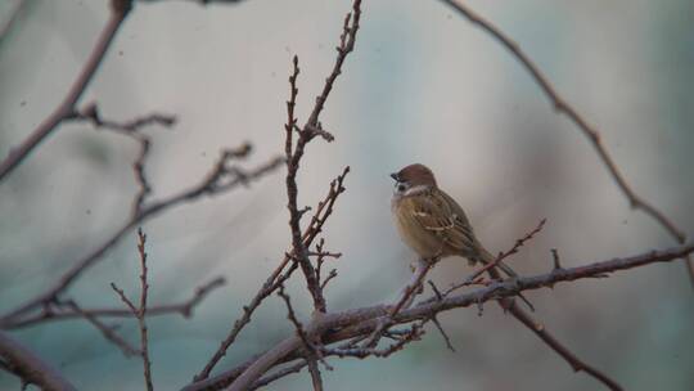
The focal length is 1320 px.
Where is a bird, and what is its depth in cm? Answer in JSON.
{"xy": [436, 221], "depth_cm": 88.6}
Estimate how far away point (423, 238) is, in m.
0.889
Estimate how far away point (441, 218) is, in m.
0.889
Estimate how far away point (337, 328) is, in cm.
55.0
